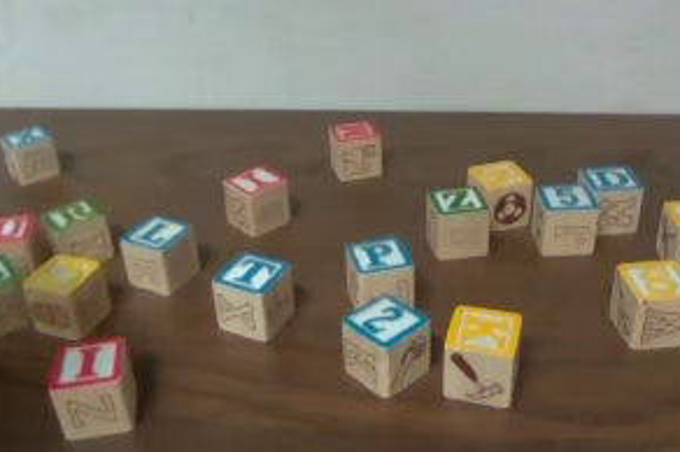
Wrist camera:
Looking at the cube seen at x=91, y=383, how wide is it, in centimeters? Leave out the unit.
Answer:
3.5
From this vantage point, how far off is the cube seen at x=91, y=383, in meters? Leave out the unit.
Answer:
0.317
